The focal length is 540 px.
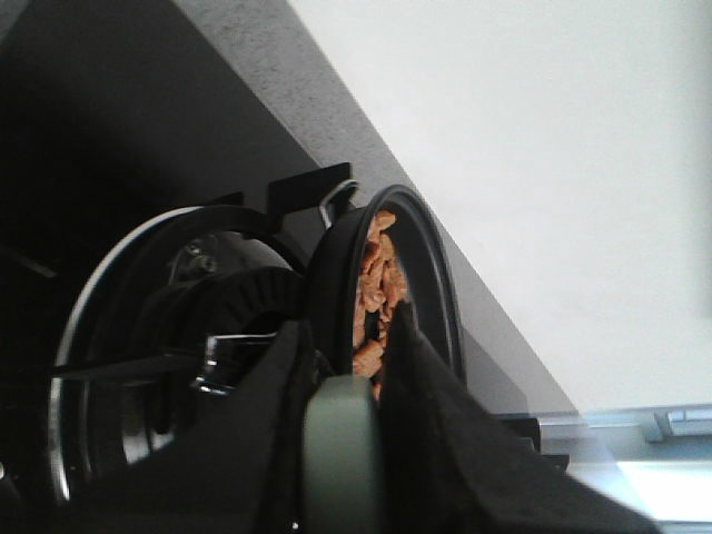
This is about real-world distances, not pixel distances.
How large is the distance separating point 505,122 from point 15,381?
402 mm

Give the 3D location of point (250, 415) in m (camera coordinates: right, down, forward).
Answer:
(-0.015, 0.025, 0.078)

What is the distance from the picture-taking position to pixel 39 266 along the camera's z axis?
19.2 centimetres

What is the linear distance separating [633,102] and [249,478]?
1.505ft

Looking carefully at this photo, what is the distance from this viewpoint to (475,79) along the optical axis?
430mm

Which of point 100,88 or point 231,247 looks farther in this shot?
point 231,247

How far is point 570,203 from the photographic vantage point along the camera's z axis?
0.552 meters

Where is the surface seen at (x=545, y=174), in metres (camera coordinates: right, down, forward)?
(0.179, -0.065, 0.519)

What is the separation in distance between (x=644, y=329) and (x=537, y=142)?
1.487ft

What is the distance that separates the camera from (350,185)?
27.1 cm

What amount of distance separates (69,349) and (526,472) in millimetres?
168

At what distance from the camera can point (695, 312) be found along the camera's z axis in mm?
728

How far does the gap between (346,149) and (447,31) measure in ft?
0.371

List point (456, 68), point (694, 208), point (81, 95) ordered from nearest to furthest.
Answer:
point (81, 95), point (456, 68), point (694, 208)

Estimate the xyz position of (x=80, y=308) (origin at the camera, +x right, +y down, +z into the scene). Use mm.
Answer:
(-96, 23, 192)

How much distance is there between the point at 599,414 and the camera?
1170 mm

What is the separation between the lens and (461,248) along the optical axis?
0.651m

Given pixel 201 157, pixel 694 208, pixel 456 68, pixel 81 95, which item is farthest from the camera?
pixel 694 208

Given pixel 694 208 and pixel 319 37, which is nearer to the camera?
pixel 319 37

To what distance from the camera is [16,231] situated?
0.615 ft

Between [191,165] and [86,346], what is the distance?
11.1 cm

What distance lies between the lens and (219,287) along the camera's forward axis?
22.5cm

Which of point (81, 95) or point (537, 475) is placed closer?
point (537, 475)
